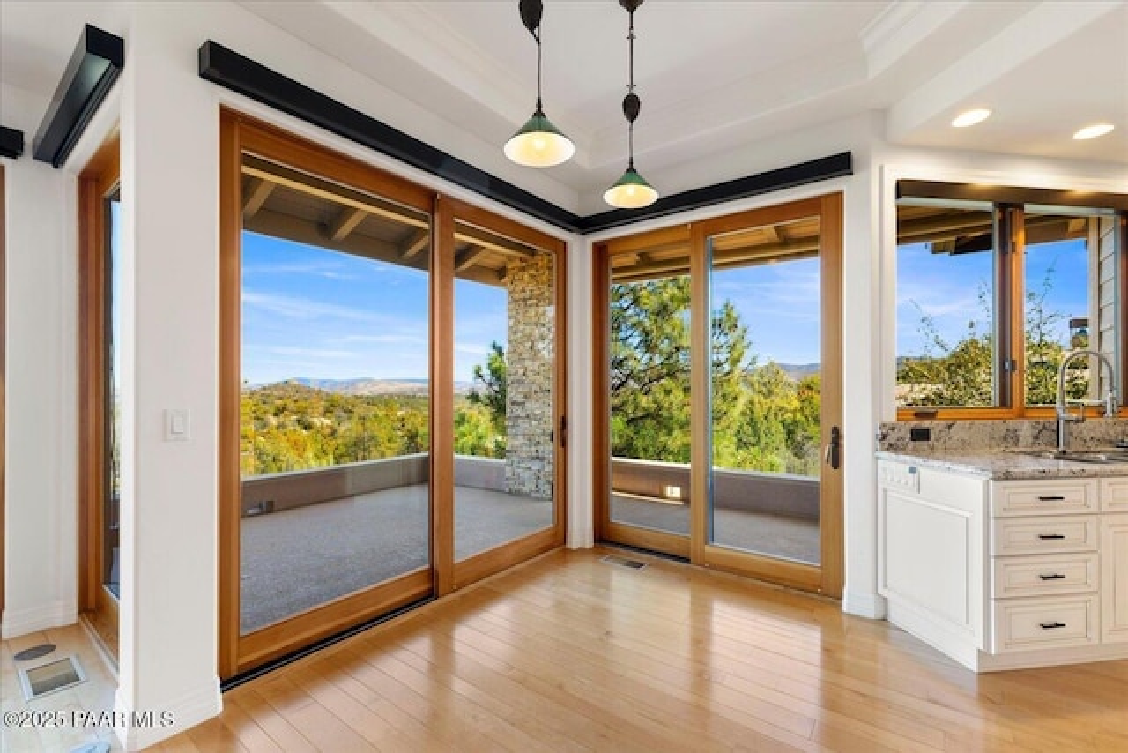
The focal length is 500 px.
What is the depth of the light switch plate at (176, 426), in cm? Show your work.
Endpoints: (176, 408), (176, 441)
True size ≈ 13.3 cm
Size in pixels = 441 - 408 = 33 px
Depth = focal length · true size / size in pixels = 500 · 13.3 / 33 = 201.5 cm
